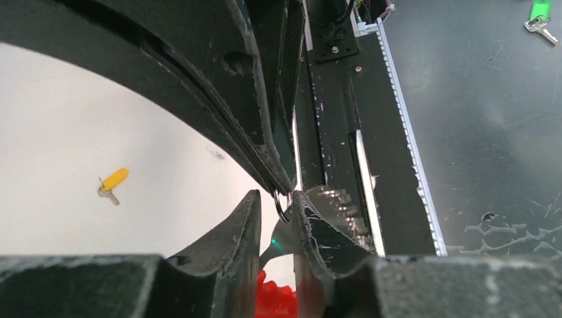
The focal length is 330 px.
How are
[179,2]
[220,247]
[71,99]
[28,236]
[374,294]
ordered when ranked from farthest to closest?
[71,99] → [28,236] → [220,247] → [179,2] → [374,294]

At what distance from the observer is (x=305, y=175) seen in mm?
471

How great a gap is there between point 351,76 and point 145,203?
37.8cm

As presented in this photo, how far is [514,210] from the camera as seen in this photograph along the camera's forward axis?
383 millimetres

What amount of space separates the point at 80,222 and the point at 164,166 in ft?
0.53

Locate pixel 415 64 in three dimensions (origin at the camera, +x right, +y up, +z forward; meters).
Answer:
(0.205, 0.144, 0.497)

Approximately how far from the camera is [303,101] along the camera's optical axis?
0.52 meters

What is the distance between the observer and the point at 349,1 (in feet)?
1.88

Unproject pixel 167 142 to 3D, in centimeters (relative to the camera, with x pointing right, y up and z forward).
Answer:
(-19.1, 2.8, 54.9)

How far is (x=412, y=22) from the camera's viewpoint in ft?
1.74

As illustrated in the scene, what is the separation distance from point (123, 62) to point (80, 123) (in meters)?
0.64

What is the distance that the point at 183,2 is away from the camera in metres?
0.06

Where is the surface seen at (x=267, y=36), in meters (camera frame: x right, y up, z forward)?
(-0.005, 0.044, 0.117)

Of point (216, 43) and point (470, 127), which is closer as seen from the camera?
point (216, 43)

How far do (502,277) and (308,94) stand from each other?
507 mm

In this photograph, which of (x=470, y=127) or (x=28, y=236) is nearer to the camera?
(x=470, y=127)

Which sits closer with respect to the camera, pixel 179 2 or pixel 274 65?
pixel 179 2

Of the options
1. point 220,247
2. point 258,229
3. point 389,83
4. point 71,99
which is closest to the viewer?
point 220,247

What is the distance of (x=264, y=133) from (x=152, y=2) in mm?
57

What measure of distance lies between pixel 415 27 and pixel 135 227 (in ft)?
1.78

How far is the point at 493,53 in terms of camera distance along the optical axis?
474 mm

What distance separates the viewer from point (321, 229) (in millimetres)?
99

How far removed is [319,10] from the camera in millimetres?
534
